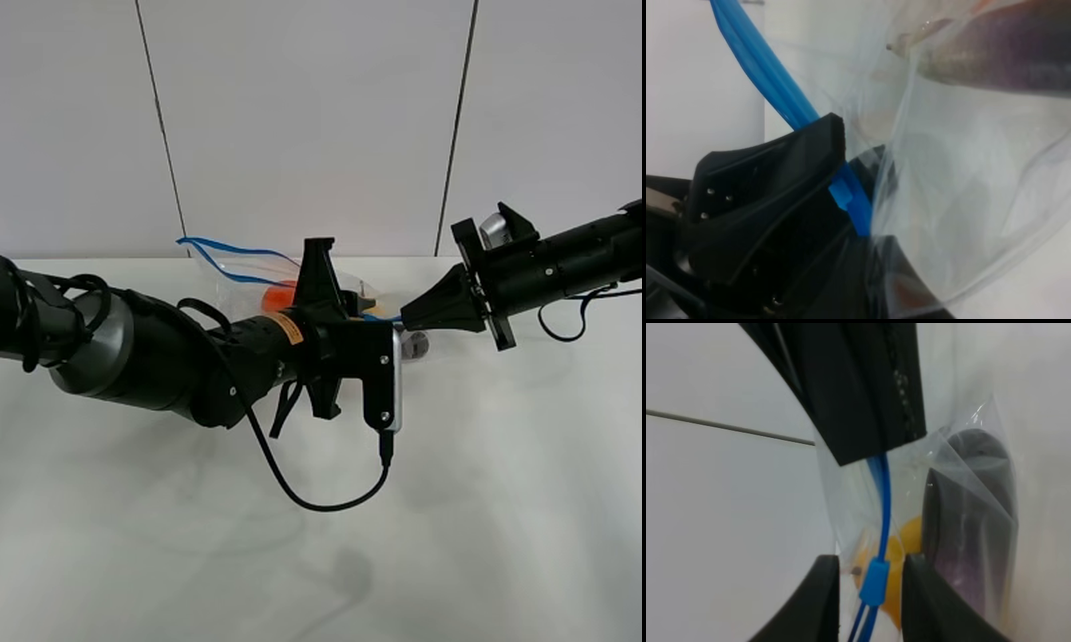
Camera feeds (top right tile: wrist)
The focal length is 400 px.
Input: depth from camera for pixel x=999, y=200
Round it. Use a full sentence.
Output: The camera is separated from pixel x=999, y=200 by 0.27m.
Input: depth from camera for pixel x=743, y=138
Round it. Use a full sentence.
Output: The camera is separated from pixel x=743, y=138 by 0.89m.
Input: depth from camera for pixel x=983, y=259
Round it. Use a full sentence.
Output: The camera is separated from pixel x=983, y=259 by 0.28m.
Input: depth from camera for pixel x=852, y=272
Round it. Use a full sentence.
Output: The camera is separated from pixel x=852, y=272 by 0.09m.
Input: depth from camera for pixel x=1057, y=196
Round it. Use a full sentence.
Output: The camera is separated from pixel x=1057, y=196 by 0.23m.
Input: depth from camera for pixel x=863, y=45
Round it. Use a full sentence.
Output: The camera is separated from pixel x=863, y=45 by 0.42m.
